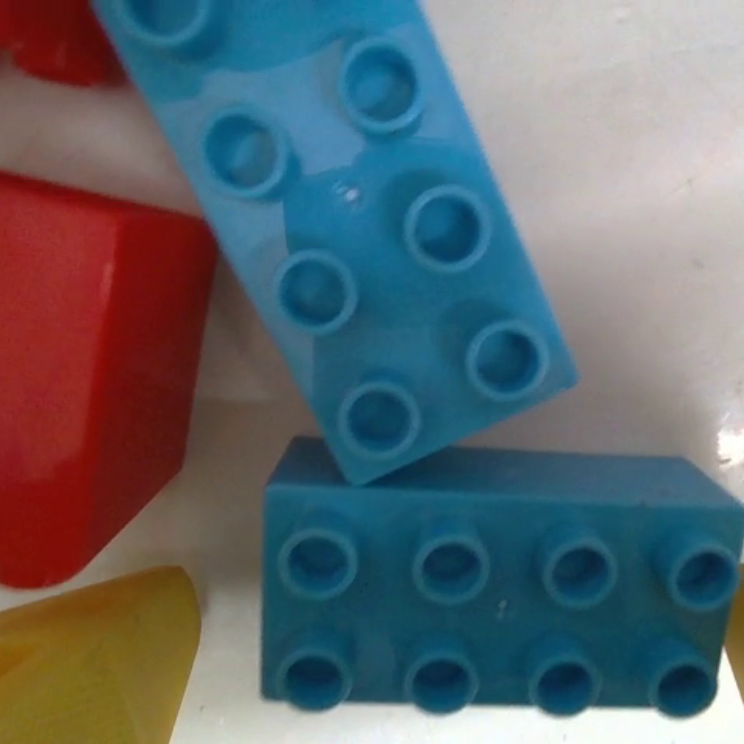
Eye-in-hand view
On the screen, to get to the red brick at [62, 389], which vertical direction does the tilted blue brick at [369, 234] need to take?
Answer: Down
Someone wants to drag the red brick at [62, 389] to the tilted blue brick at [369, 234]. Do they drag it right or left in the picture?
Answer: Right
